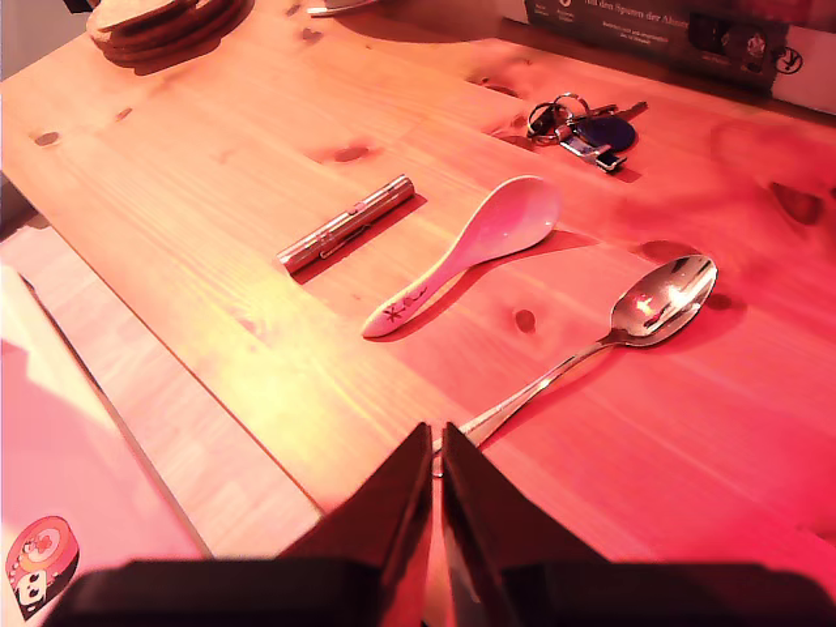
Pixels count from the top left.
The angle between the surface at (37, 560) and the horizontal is 2°.
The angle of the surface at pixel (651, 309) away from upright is 72°.
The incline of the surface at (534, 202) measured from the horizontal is 78°.
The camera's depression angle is 51°.
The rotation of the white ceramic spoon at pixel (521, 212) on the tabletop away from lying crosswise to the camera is 30°.
